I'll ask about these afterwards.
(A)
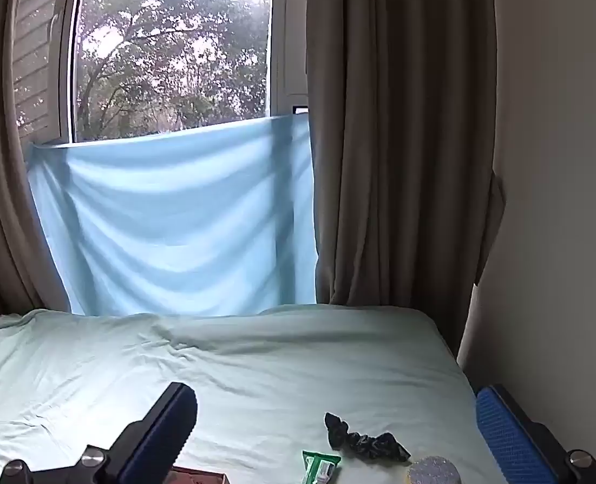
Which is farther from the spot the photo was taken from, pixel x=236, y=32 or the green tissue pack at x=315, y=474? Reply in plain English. My answer is pixel x=236, y=32.
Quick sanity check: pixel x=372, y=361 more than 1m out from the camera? No
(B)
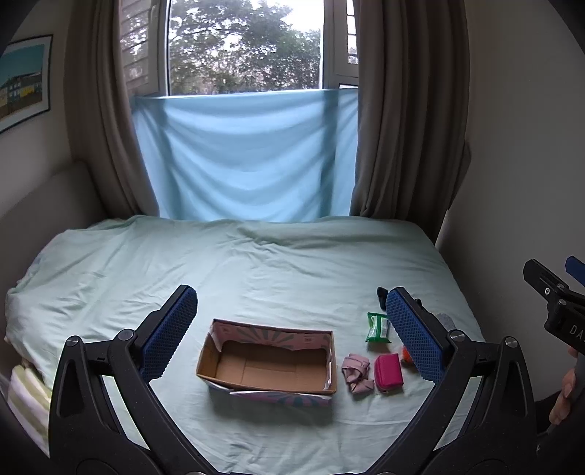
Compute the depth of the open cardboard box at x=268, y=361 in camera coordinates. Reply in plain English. The open cardboard box at x=268, y=361 sits about 0.499m away.
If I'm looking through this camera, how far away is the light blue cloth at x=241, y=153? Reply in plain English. About 1.048m.
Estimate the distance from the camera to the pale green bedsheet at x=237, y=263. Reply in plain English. I'd estimate 0.808m.
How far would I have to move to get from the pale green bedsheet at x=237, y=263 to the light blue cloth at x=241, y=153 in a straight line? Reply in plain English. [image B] ~0.551m
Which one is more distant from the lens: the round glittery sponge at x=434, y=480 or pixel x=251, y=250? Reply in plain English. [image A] Pixel x=251, y=250, I'd say.
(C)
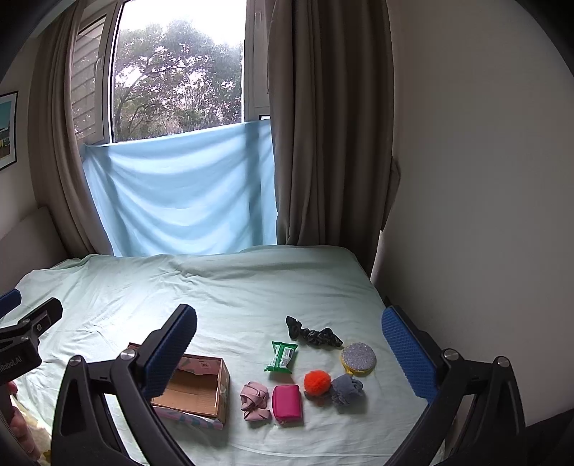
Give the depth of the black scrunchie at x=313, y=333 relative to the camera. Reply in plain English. It's roughly 0.597m from the lens.
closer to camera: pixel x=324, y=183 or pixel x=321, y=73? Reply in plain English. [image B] That's pixel x=321, y=73.
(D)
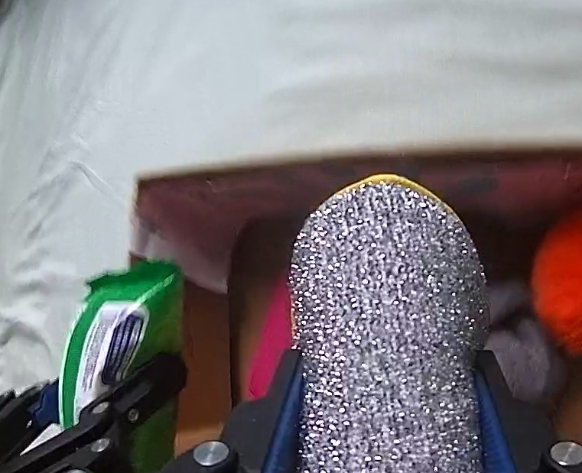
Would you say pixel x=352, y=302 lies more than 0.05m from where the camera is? Yes
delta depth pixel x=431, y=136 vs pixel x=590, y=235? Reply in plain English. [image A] I'd say 0.413m.
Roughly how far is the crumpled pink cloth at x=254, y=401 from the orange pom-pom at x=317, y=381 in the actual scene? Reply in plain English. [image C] That's roughly 0.156m.
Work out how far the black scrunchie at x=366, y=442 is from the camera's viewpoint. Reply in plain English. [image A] 0.521m, roughly.
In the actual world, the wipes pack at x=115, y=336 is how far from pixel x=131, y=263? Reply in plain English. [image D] Roughly 0.115m.
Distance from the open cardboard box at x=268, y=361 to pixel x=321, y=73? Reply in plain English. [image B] Roughly 1.151m in a straight line.
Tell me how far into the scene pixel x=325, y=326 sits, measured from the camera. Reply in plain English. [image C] Around 0.654m.
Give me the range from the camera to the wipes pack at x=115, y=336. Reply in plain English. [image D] Close to 0.165m.
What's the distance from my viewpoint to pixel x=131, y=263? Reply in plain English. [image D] Around 0.274m.
